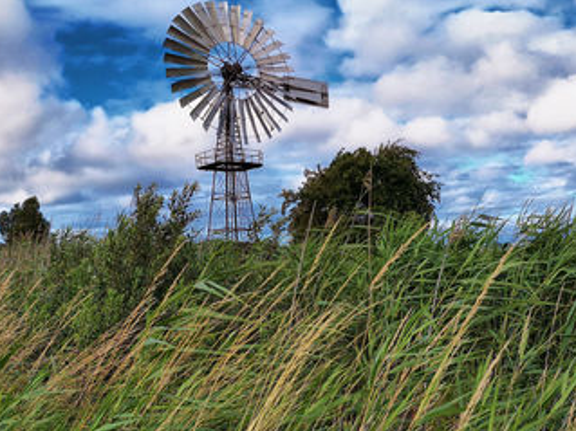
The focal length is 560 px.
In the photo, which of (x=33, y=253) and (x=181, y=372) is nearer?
(x=181, y=372)

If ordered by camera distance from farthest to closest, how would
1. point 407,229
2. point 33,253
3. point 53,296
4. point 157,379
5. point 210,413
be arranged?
point 33,253 > point 53,296 > point 407,229 > point 157,379 > point 210,413

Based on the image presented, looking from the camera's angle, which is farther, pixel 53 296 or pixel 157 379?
pixel 53 296

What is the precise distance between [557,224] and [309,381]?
386 cm

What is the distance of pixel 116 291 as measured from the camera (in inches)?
259

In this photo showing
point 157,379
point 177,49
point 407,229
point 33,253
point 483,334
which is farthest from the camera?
point 177,49

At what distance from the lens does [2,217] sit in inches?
2835

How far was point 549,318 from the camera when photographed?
5.23 m

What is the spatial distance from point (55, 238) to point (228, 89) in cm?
2701

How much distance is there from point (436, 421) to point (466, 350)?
138 centimetres

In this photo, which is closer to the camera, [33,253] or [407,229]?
[407,229]

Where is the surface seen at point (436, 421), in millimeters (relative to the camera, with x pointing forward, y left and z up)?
(3332, -837, -1184)

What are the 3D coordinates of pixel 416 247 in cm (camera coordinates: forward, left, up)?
(528, -114, -30)

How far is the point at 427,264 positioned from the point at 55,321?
4648 mm

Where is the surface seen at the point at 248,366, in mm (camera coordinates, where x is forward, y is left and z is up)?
(3806, 278, -1036)

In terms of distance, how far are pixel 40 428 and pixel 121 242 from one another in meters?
3.42

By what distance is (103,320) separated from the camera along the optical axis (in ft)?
20.6

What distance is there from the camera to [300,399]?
11.4ft

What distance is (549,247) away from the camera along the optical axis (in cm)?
590

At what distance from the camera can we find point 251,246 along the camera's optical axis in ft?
22.3

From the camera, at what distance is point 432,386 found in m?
2.74

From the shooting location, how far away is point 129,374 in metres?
3.44

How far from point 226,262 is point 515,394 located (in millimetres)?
3427
